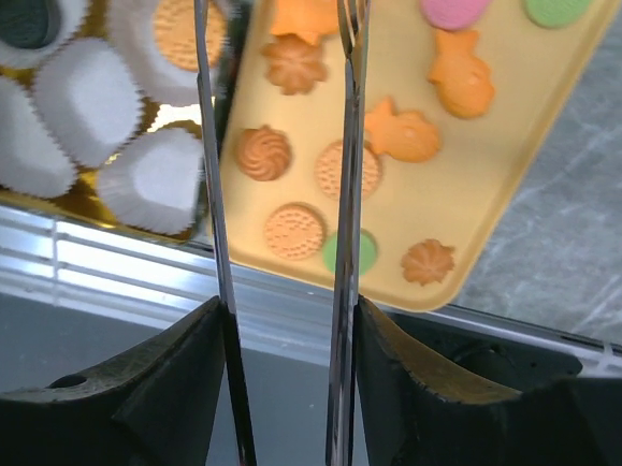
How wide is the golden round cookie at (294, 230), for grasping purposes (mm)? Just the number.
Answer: 49
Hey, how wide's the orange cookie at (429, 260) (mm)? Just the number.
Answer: 44
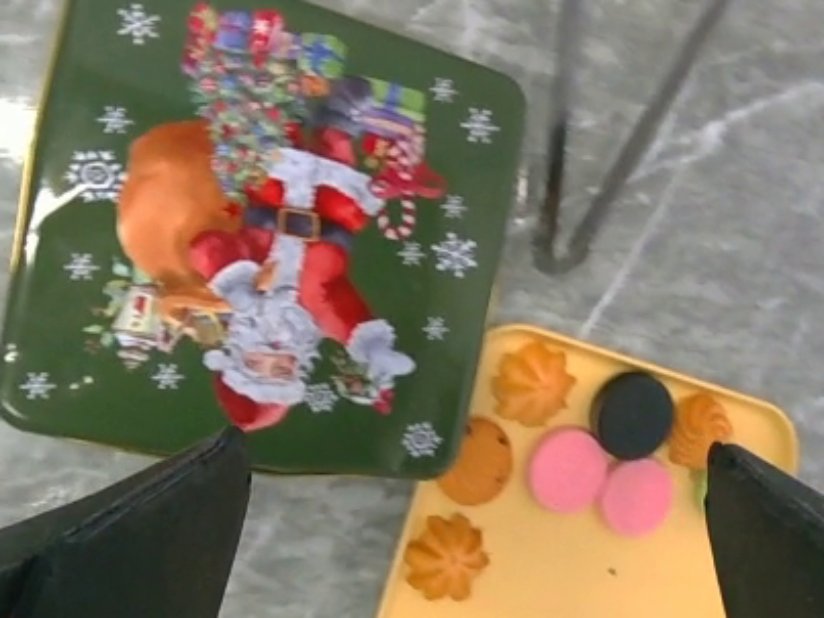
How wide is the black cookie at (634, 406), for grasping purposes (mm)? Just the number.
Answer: 46
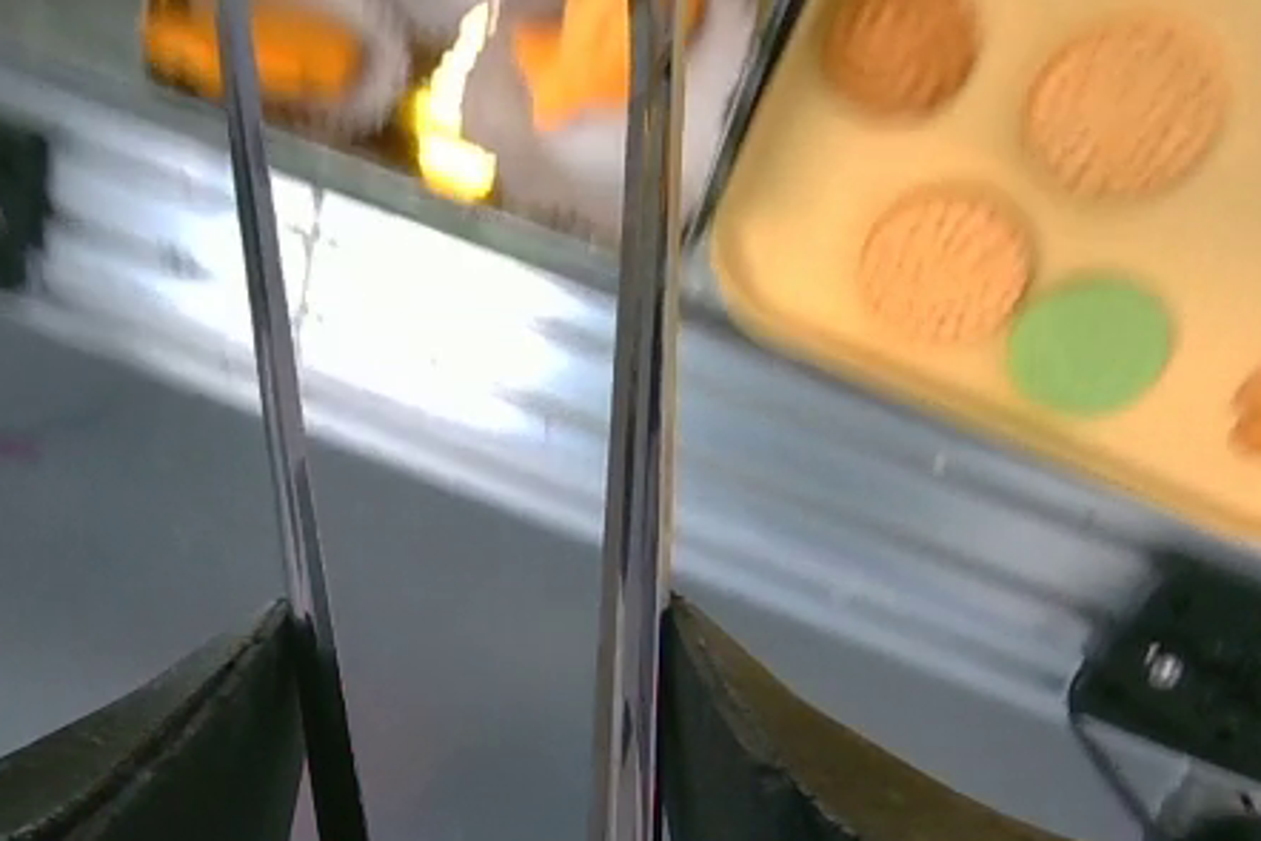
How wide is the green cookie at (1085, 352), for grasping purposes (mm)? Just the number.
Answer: 45
